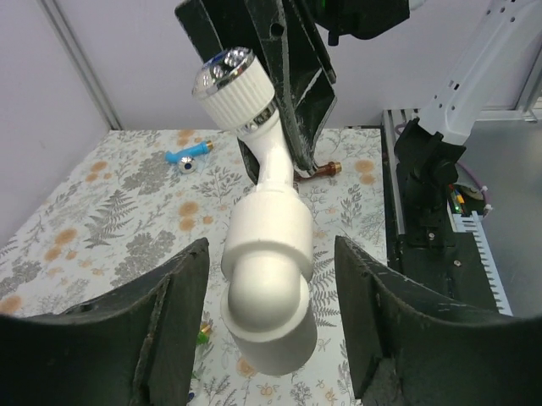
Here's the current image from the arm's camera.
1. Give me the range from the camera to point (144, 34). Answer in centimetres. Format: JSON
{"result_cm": 74}
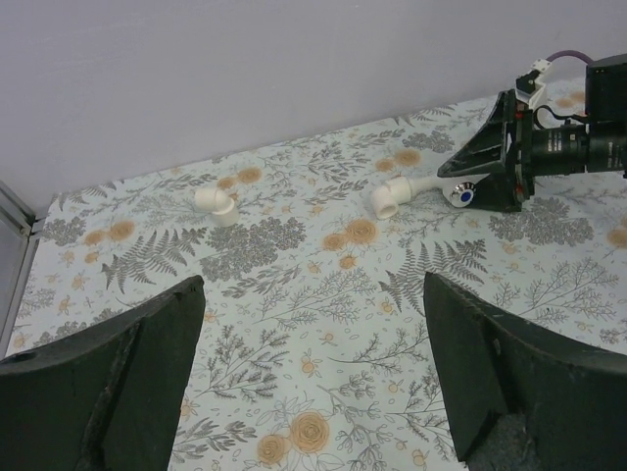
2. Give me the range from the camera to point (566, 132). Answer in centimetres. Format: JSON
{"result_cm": 43}
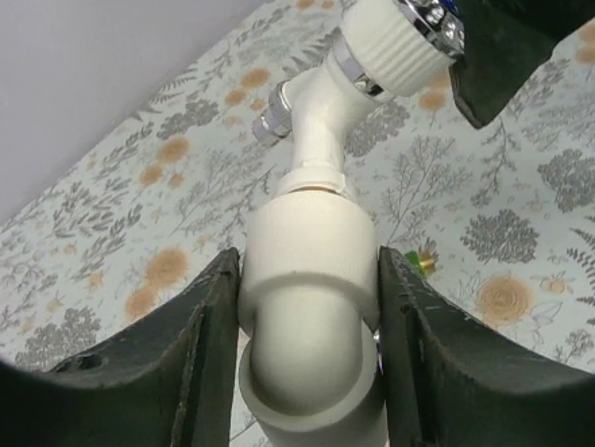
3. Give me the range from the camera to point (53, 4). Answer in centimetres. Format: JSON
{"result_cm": 59}
